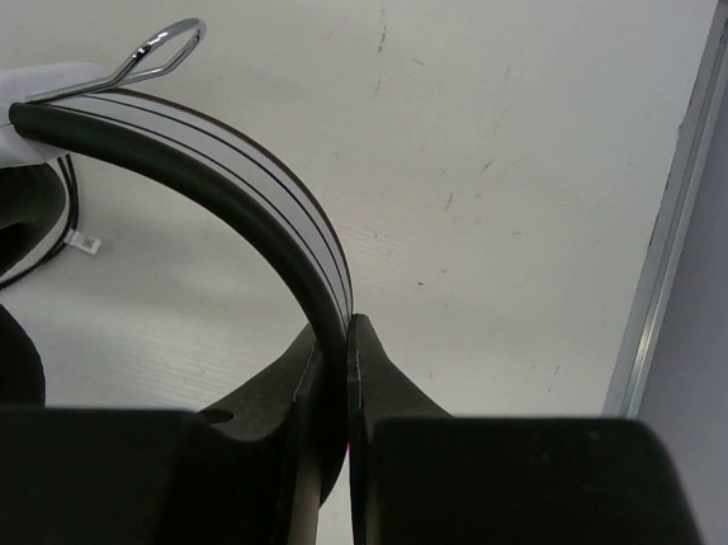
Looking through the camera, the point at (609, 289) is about 16.8 inches away.
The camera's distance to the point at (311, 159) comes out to 14.7 inches.
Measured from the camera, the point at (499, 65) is 15.8 inches away.
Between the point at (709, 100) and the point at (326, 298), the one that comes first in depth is the point at (326, 298).
